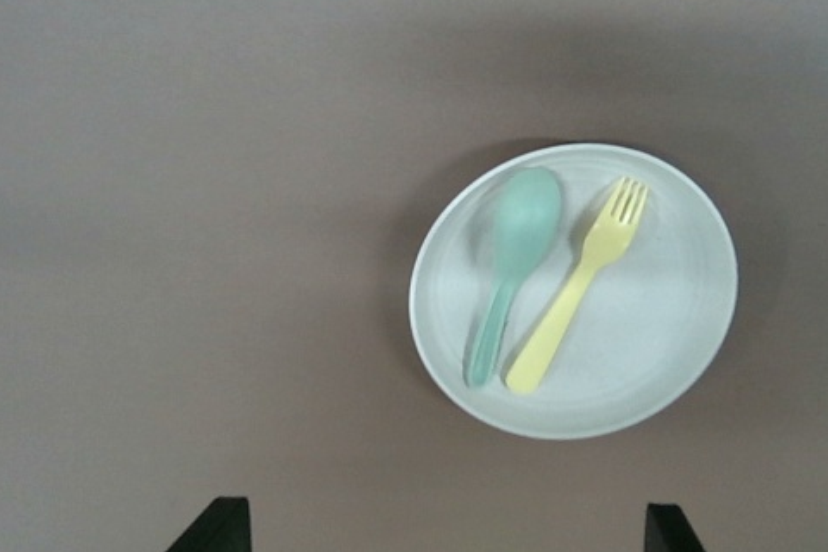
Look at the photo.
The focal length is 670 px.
Before I do anything, I need to know how wide the small off-white plate seen at 659,325 is. (Unit: cm)
I'd say 20.0 cm.
how far is the grey-green spoon seen at 511,271 from the small off-white plate seen at 659,325 in real life
(Unit: cm)
Close to 11.1 cm.
